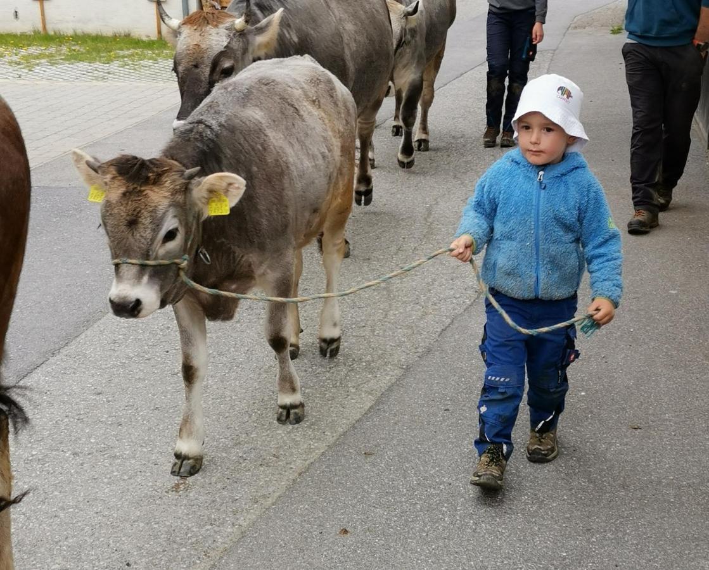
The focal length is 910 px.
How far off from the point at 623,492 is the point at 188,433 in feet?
6.55

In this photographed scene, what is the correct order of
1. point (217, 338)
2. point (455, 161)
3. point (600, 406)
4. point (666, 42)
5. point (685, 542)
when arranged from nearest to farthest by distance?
point (685, 542) → point (600, 406) → point (217, 338) → point (666, 42) → point (455, 161)

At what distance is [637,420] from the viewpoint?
4.57 meters

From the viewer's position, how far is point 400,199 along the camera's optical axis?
8312 mm

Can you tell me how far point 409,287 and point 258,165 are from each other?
231 centimetres

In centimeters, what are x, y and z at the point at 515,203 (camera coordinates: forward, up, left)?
(387, 35, -68)

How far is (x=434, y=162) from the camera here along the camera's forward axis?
31.1ft

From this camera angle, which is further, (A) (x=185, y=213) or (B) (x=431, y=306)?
(B) (x=431, y=306)

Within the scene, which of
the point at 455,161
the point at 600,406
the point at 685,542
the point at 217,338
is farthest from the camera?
the point at 455,161

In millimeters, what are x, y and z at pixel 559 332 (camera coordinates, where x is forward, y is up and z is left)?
(3934, -206, -883)

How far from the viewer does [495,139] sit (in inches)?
392

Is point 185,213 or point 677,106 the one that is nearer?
point 185,213

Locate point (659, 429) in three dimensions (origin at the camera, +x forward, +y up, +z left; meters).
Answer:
(4.48, -0.71, -1.50)

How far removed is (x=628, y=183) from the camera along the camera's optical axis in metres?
8.44

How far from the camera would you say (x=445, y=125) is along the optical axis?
36.1 feet

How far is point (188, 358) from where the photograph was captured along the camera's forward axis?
14.3 feet

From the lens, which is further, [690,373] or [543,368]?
[690,373]

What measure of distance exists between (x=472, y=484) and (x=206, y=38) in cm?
394

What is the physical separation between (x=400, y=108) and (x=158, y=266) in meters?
6.70

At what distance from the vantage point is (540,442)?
13.9ft

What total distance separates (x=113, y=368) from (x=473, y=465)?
229cm

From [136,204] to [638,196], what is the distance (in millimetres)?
4756

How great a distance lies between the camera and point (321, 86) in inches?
205
